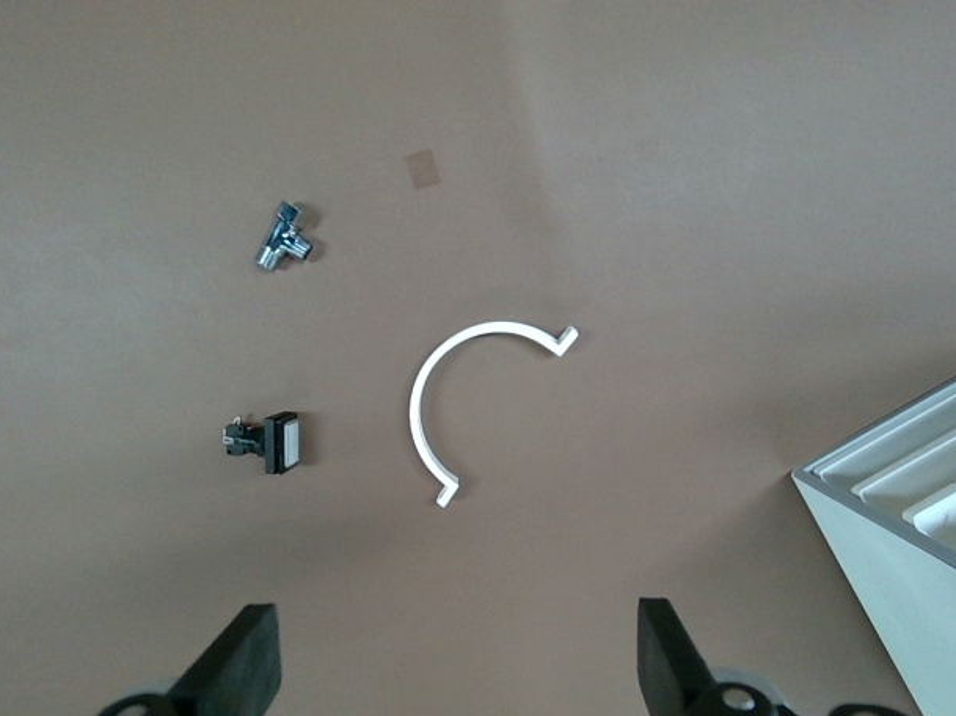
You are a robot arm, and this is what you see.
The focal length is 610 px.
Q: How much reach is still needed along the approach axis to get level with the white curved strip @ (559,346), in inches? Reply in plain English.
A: The approach depth from the fingertips to the white curved strip @ (559,346) is about 15 in.
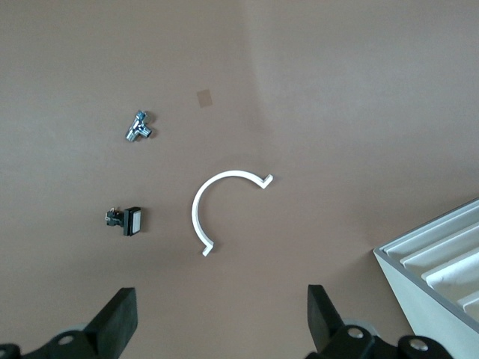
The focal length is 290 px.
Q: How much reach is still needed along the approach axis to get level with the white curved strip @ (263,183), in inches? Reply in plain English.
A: The approach depth from the fingertips to the white curved strip @ (263,183) is about 15 in.
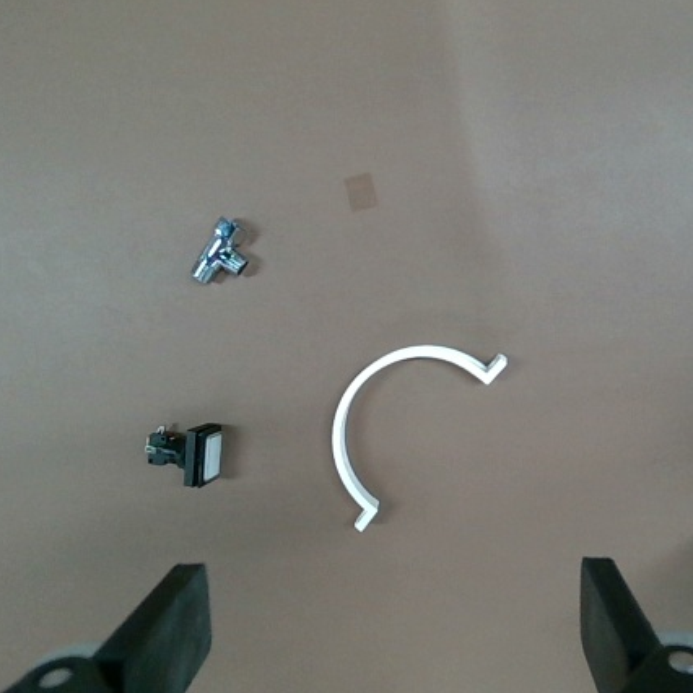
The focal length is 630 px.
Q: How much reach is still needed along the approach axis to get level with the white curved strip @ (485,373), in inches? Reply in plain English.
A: The approach depth from the fingertips to the white curved strip @ (485,373) is about 15 in.
